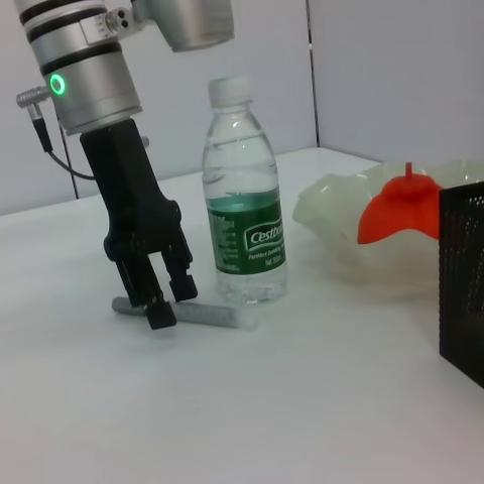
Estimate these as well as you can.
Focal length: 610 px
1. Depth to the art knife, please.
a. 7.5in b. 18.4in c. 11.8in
b.
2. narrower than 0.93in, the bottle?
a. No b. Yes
a.
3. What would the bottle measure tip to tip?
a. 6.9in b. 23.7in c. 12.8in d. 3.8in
a.
